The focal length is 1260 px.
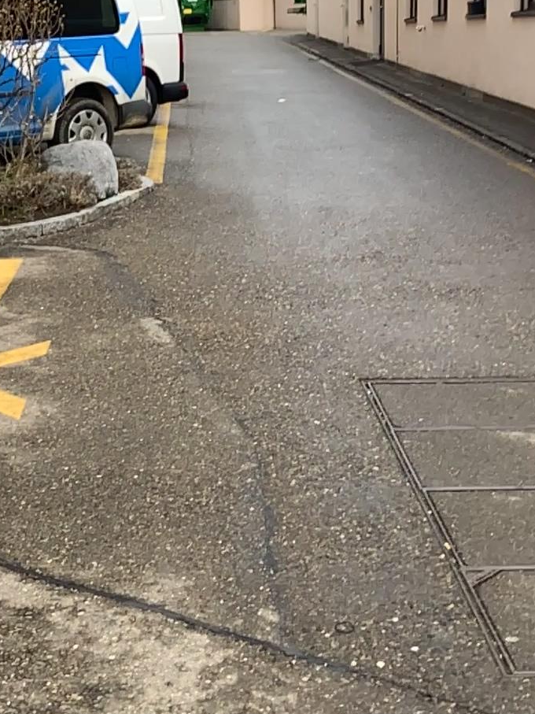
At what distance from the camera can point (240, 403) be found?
15.3 ft

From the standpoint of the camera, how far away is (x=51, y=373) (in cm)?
492

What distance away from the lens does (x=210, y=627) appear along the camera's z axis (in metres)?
3.08

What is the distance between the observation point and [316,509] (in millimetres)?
3779

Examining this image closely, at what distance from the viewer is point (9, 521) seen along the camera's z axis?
365 cm

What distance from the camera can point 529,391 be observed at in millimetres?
4765

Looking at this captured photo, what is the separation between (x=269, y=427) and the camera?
4.43m

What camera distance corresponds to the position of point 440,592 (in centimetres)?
328
